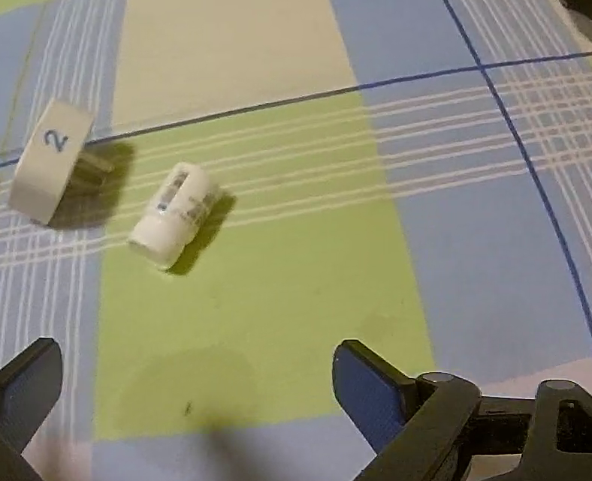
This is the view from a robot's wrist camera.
Q: Report the depth value at point x=366, y=190.
A: approx. 27.5 cm
Q: Report the depth value at point x=247, y=476.
A: approx. 21.2 cm
Q: Report the depth value at point x=131, y=287.
A: approx. 26.3 cm
Q: Report the depth value at point x=561, y=85.
A: approx. 29.5 cm
Q: Report the depth value at point x=197, y=305.
A: approx. 25.5 cm
